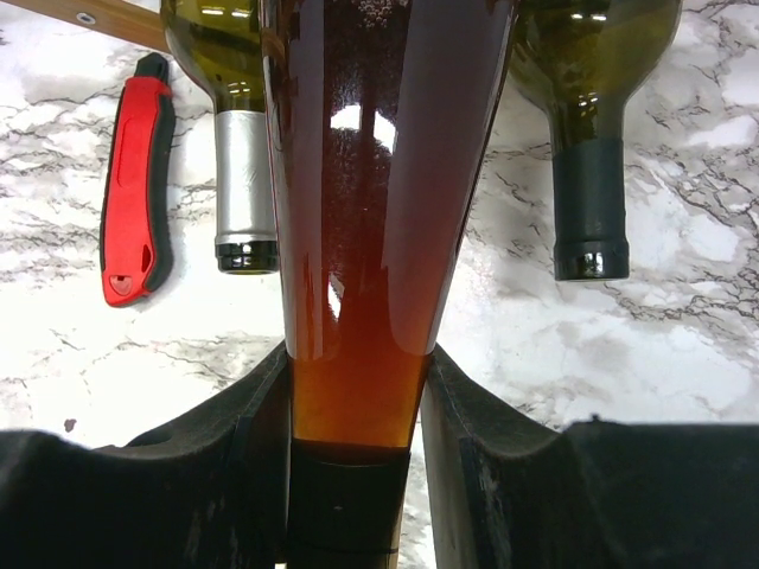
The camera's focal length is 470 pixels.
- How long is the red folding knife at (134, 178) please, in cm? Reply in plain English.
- The overall length of the red folding knife at (134, 178) works out to 15.5 cm.
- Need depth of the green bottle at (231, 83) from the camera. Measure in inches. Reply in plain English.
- Along the camera's viewing axis, the green bottle at (231, 83) is 7.8 in out.
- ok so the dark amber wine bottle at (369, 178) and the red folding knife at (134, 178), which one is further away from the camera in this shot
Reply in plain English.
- Seen from the camera, of the dark amber wine bottle at (369, 178) and the red folding knife at (134, 178) the further one is the red folding knife.
